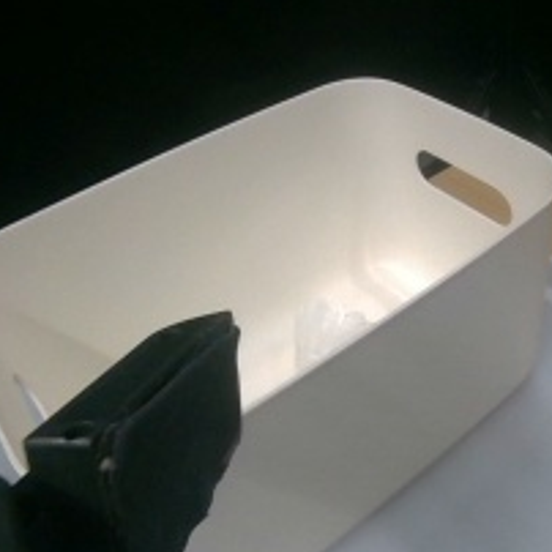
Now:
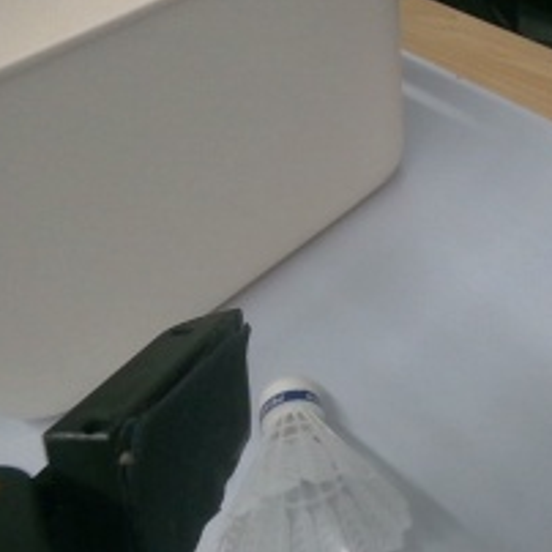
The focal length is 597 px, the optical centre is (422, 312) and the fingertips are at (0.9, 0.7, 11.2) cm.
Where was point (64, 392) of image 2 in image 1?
out of view
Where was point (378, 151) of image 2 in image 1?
[520, 367]
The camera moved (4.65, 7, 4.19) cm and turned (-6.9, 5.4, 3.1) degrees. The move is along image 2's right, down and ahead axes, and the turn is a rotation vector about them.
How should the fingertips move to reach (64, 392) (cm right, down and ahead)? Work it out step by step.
Same point in image 1: out of view, so can't triangulate
Depth ≈ 24.4 cm
Right of the camera ≈ -14.8 cm
Down from the camera ≈ 3.3 cm
Offset = (right, down, depth) − fingertips = (-14.8, 3.3, 24.4) − (0.9, 0.7, 11.2) = (-15.7, 2.6, 13.2) cm
Between the fingers? no
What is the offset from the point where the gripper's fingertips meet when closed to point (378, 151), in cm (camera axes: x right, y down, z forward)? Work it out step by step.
Same point in image 1: (520, 367)
Lens distortion: small
With the camera's turn undone = (520, 367) rotated by (6.9, -5.4, -3.1) degrees = (464, 291)
Shift in y = 291 − 151 = 140 px
Pixels from centre = 291 − 312 = -21 px
Depth = (focal length × move down − pixels from centre × move ahead) ÷ shift = (597 × 7 − (-21) × 4.19) ÷ 140 = (4179 − (-87.99)) ÷ 140 = 4266.99 ÷ 140 = 30.5 cm
Right of the camera = (x − centre x) × depth ÷ focal length = (378 − 422) × 30.5 ÷ 597 = -2.2 cm
Down from the camera = (y − centre y) × depth ÷ focal length = (151 − 312) × 30.5 ÷ 597 = -8.2 cm
Offset = (right, down, depth) − fingertips = (-2.2, -8.2, 30.5) − (0.9, 0.7, 11.2) = (-3.1, -8.9, 19.3) cm
Between the fingers? no
